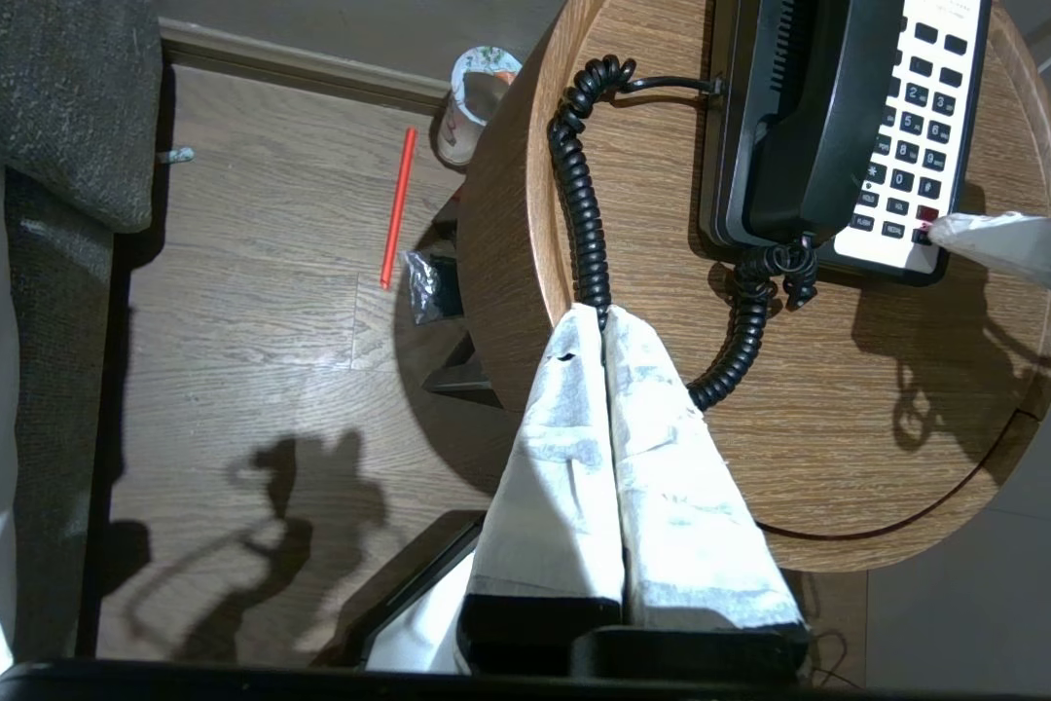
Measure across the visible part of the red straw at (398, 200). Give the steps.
Physical size ≈ 24.0 cm
Opposite edges: (383, 288), (412, 128)
Size in the image = √((412 − 383)² + (288 − 128)²) = 163 px
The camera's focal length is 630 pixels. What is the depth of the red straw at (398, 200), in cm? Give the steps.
Depth = focal length × physical size / size in the image = 630 × 24.0 / 163 = 92.8 cm
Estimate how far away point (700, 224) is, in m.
0.347
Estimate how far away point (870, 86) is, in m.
0.293
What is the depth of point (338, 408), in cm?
86.0
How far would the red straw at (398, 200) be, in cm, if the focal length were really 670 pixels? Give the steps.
Depth = focal length × physical size / size in the image = 670 × 24.0 / 163 = 98.7 cm
